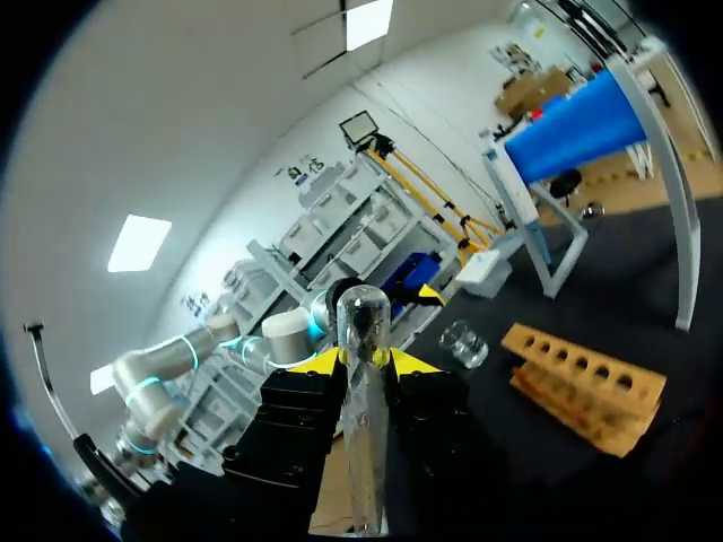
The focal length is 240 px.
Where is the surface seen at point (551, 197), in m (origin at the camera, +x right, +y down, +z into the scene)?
(0.330, -0.118, 0.317)

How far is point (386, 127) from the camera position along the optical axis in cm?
234.3

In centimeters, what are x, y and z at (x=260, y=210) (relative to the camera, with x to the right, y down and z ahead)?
(-112.8, -56.5, 232.7)

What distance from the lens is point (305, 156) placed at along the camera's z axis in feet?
7.64

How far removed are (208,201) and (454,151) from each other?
276.1 cm

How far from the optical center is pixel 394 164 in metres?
2.30

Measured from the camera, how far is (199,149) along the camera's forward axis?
4.742 feet

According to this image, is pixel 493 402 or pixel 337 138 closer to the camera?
pixel 493 402

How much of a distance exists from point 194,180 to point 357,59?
2165 millimetres

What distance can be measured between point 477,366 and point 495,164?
35.5 cm

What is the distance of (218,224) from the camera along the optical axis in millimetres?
2316

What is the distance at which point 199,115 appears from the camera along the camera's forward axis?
116.6 centimetres

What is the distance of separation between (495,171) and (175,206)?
241.2 cm

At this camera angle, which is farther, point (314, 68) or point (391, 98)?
point (391, 98)

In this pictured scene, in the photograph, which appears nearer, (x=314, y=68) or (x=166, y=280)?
(x=314, y=68)

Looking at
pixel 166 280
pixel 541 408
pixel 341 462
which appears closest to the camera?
pixel 541 408

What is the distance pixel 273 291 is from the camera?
182.7cm

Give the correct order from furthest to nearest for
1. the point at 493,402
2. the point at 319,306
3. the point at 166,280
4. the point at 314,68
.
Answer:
the point at 166,280, the point at 314,68, the point at 319,306, the point at 493,402

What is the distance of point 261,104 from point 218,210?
1.30m

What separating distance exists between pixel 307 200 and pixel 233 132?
3.410 feet

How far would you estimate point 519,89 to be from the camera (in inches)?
80.37

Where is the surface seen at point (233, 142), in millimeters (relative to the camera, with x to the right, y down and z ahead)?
(-1230, -1117, 1752)

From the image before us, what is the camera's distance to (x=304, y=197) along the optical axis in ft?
7.65
